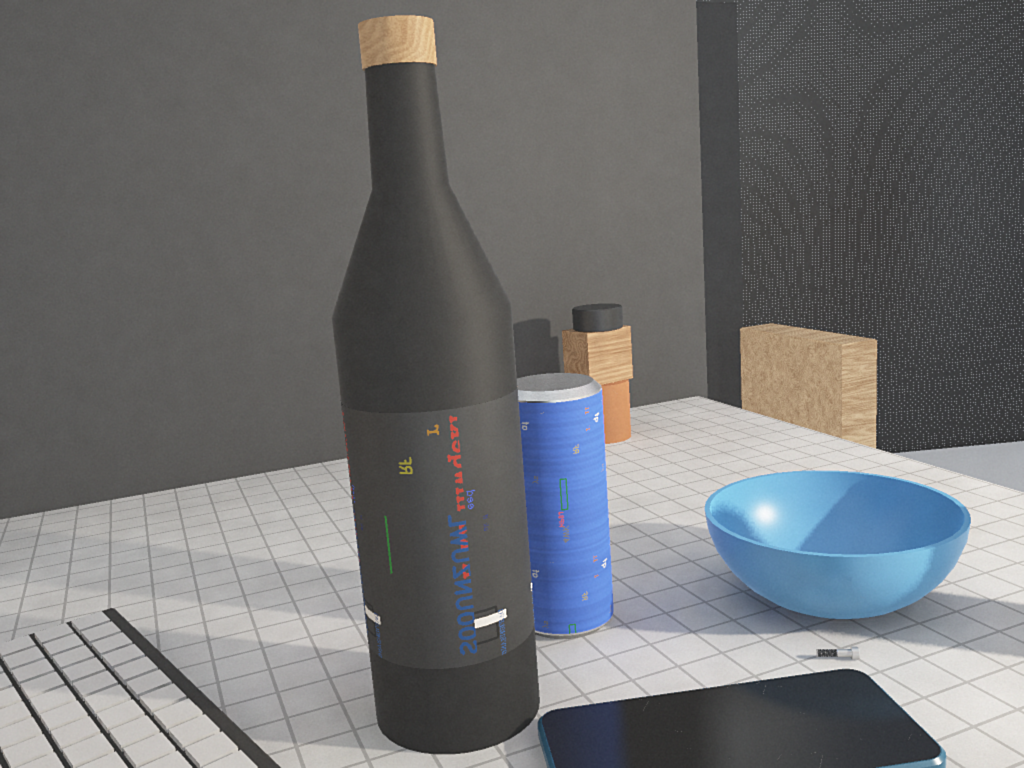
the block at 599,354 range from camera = 83.1 cm.
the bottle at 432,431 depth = 36.2 cm.
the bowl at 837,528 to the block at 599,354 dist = 32.1 cm.
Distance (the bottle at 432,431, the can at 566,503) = 12.5 cm.
